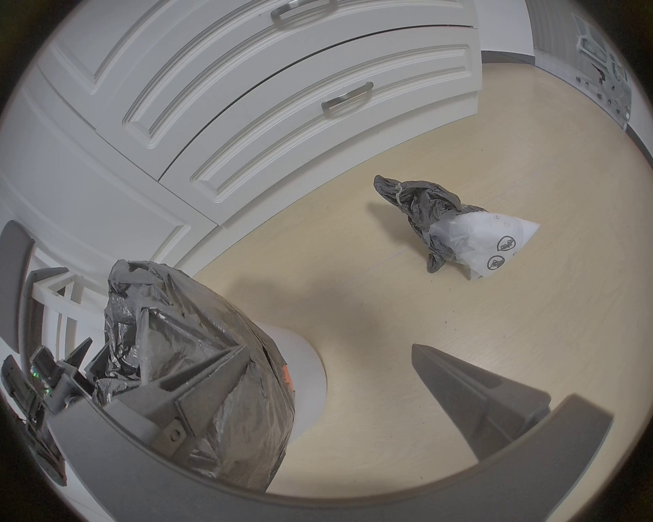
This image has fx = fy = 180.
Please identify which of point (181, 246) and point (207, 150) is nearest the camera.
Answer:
point (207, 150)
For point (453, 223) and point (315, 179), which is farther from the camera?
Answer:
point (315, 179)
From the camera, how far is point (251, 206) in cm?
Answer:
39.9 cm
